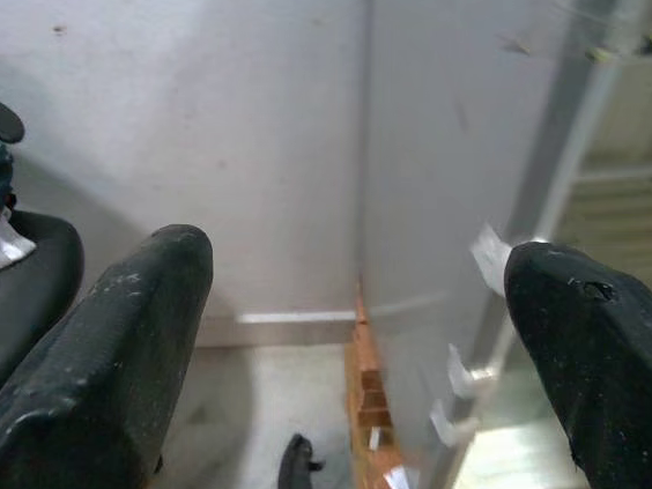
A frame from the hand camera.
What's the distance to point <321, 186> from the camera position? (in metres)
0.788
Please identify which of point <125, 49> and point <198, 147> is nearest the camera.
point <125, 49>
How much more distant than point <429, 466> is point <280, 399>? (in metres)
0.428
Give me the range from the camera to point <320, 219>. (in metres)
0.827
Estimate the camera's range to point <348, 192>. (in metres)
0.798
